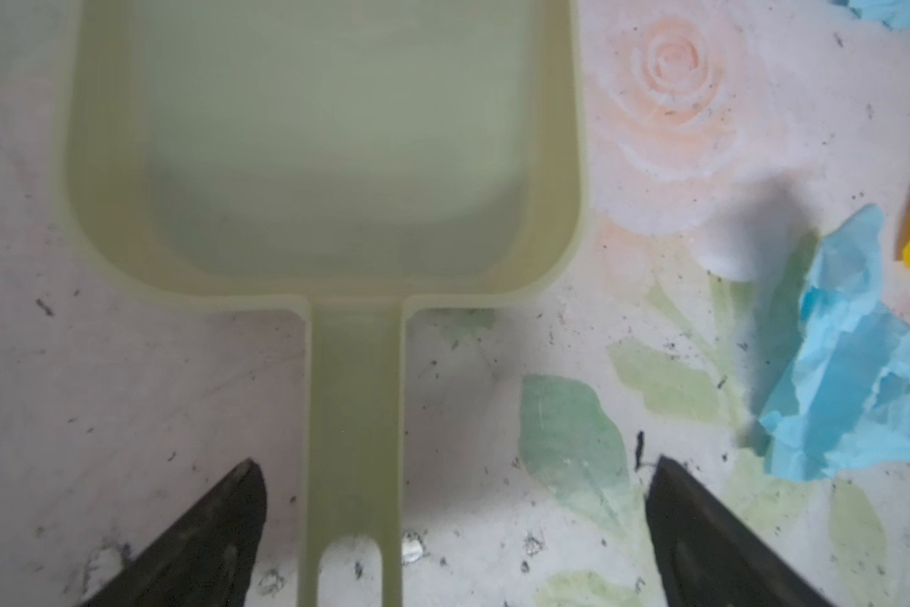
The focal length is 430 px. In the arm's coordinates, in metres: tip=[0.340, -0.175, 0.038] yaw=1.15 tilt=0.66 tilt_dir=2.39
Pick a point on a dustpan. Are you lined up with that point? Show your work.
Dustpan: at (319, 95)
Where the gripper would land if lowered vertically: (431, 455)
Offset right in the picture ≈ -0.034 m
Offset up in the picture ≈ 0.093 m
Picture right, in the arm's axes = (cos(yaw), sin(yaw)) = (cos(1.15), sin(1.15)) = (0.408, 0.913)
Picture up, in the arm's axes = (-sin(yaw), cos(yaw)) = (-0.913, 0.408)
Move = offset right × picture right + offset up × picture up = -0.034 × (0.408, 0.913) + 0.093 × (-0.913, 0.408) = (-0.099, 0.007) m
Goal = tip + move = (0.340, -0.175) + (-0.099, 0.007) = (0.241, -0.168) m
Length of the move = √((-0.099)² + 0.007²) = 0.099 m
Lined up (within 0.02 m)? 0.099 ≥ 0.02, so no
